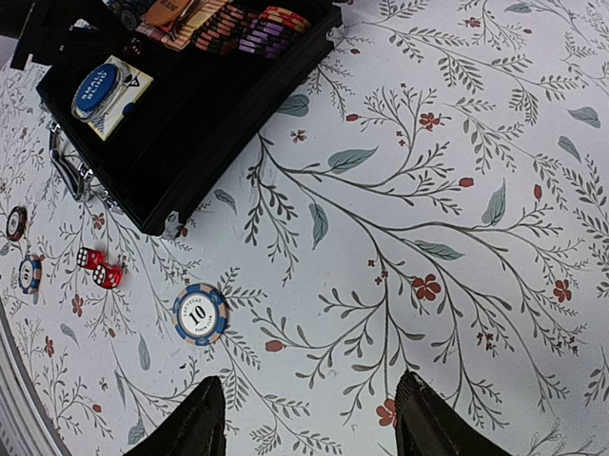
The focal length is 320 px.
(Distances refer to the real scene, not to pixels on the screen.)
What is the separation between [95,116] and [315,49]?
19.0 centimetres

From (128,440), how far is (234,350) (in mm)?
126

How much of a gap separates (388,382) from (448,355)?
0.037 meters

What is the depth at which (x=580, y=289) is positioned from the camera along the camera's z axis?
0.149 m

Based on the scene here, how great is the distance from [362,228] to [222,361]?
0.389ft

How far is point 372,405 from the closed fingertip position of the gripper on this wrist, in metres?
0.092

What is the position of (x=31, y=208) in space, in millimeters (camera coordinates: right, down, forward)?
(-296, -19, 263)

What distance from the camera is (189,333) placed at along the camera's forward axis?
192 millimetres

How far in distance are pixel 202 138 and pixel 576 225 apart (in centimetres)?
26.0

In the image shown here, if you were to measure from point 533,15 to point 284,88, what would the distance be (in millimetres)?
237

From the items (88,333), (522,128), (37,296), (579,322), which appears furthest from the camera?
(37,296)

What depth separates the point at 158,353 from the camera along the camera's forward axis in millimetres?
195

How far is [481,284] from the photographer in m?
0.165

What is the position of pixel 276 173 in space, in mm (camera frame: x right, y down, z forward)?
(-19, -34, 207)

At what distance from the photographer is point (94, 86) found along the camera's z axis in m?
0.222

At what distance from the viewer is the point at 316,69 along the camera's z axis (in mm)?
221

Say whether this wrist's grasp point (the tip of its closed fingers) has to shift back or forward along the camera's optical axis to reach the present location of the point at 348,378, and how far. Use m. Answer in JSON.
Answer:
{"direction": "forward", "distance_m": 0.076}

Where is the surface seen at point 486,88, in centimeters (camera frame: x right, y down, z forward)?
(12.7, -9.7, 19.1)

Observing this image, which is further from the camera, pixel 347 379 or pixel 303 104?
pixel 303 104

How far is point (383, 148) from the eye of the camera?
19.6cm

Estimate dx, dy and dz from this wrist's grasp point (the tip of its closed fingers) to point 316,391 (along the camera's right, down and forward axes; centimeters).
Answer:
(0.4, 4.3, 7.7)

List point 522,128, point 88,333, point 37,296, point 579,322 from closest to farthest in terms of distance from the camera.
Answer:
1. point 579,322
2. point 522,128
3. point 88,333
4. point 37,296

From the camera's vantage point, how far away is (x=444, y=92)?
197mm

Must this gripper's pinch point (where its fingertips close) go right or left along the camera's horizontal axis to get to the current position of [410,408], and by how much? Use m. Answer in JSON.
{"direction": "right", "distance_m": 0.029}

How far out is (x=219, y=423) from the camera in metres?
0.085

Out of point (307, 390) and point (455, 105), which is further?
point (455, 105)

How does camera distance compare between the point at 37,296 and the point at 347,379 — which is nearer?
the point at 347,379
